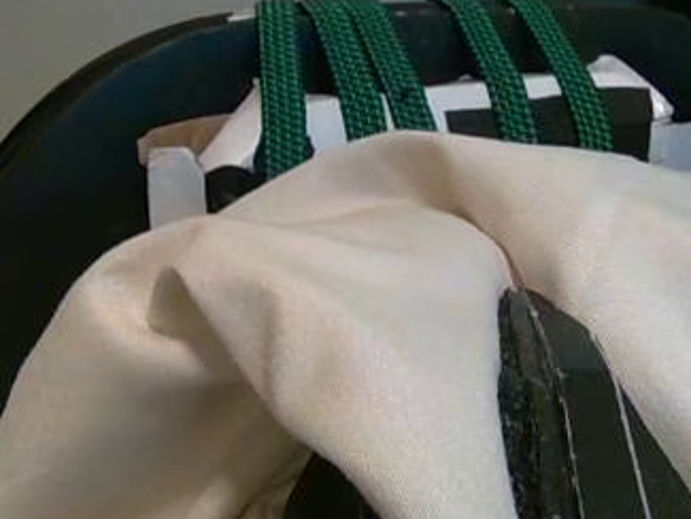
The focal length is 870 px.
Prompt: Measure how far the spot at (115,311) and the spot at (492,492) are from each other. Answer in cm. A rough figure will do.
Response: 5 centimetres

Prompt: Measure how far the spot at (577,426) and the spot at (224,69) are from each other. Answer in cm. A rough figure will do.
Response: 29 centimetres

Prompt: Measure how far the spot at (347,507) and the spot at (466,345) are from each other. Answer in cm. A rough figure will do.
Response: 2 centimetres

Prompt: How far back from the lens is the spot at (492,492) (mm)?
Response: 65 millimetres

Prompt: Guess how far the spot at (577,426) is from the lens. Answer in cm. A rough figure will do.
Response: 7 centimetres

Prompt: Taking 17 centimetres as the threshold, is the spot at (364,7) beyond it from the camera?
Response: yes

